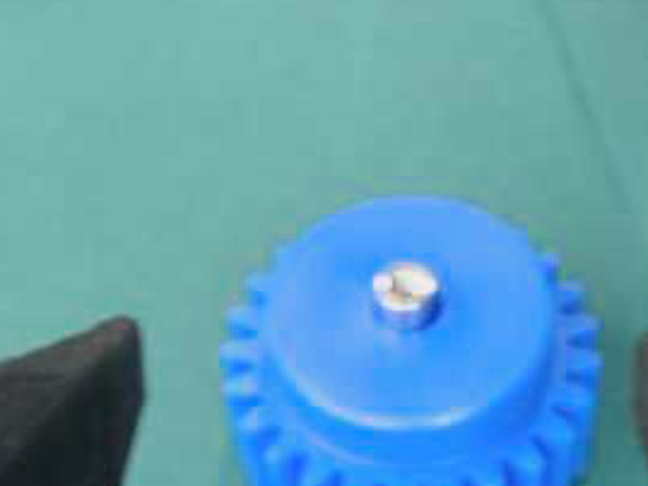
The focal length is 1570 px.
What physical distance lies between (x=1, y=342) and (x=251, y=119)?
0.293 feet

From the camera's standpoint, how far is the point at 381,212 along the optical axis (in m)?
0.332

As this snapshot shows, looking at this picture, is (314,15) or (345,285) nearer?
(345,285)

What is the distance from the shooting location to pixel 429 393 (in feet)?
0.989

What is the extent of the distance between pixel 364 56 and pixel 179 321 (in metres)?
0.097

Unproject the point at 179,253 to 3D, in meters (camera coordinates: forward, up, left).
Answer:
(0.383, -0.003, 0.035)

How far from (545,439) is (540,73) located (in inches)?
5.26

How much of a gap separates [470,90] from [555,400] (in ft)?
0.396

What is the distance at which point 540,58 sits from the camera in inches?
16.41

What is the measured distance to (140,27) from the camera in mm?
435

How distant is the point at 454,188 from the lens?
0.391 meters

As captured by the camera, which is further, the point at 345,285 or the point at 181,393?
the point at 181,393

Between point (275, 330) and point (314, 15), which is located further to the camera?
point (314, 15)

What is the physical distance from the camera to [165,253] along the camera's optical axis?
384 mm

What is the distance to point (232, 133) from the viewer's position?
1.338ft

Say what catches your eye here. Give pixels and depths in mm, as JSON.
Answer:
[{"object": "shaft", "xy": [403, 294], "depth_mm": 310}]

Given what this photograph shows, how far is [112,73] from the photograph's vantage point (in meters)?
0.424

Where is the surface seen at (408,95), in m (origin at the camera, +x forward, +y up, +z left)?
(0.412, 0.039, -0.022)
